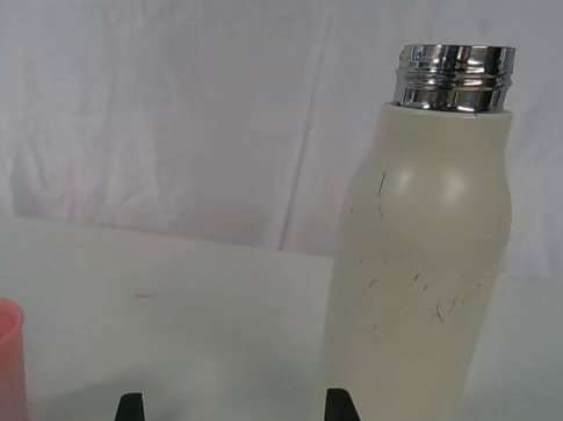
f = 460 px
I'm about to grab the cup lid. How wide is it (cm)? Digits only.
2.2
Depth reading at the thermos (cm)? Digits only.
17.9
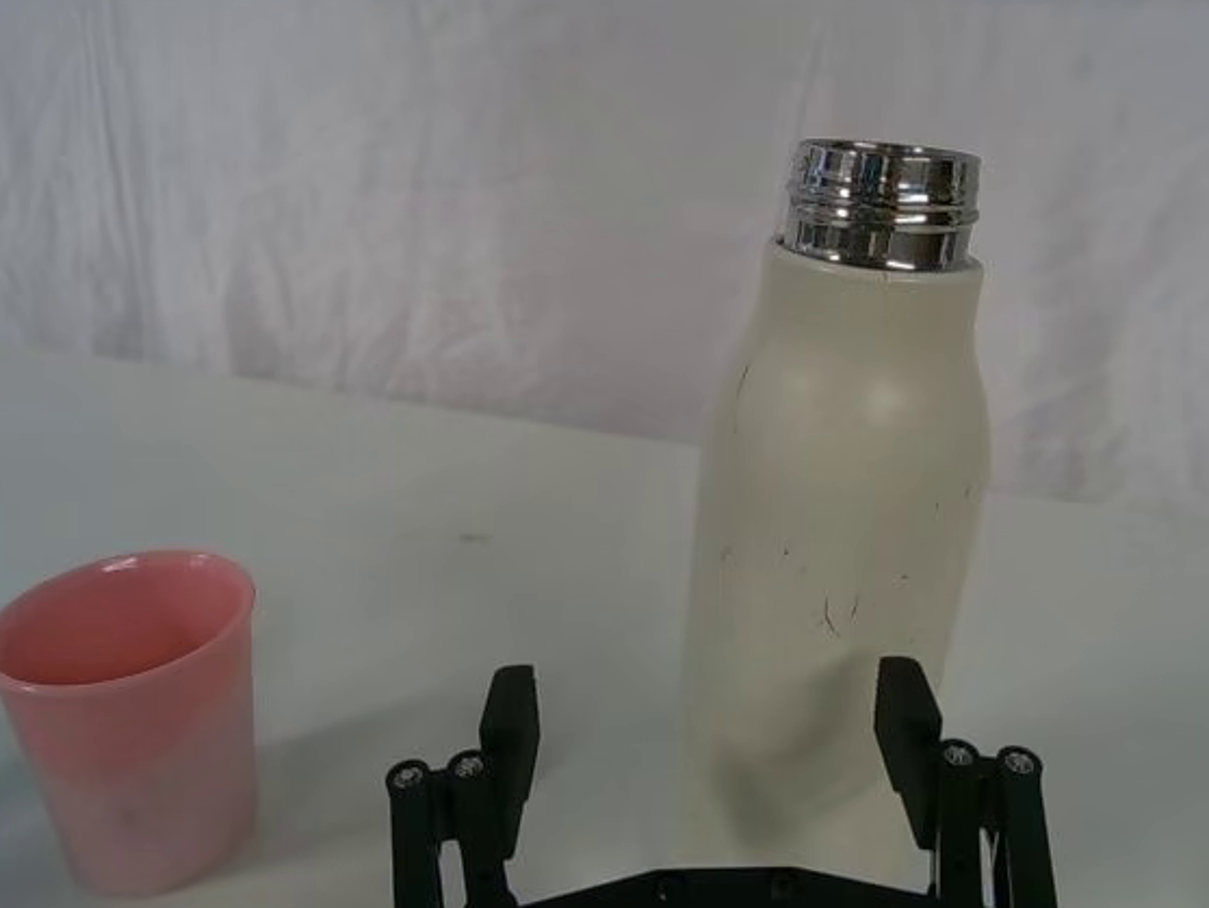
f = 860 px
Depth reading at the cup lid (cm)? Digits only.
22.2
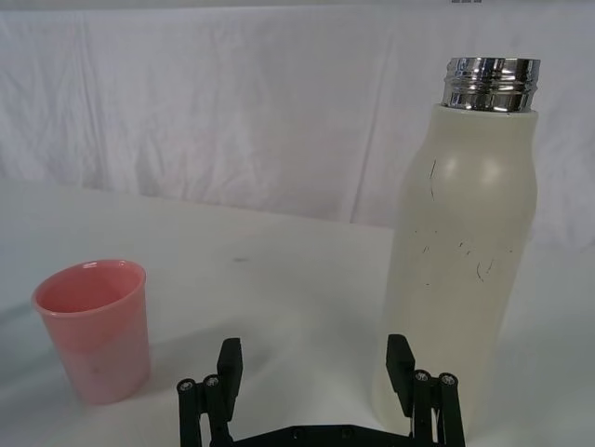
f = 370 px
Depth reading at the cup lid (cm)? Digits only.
22.3
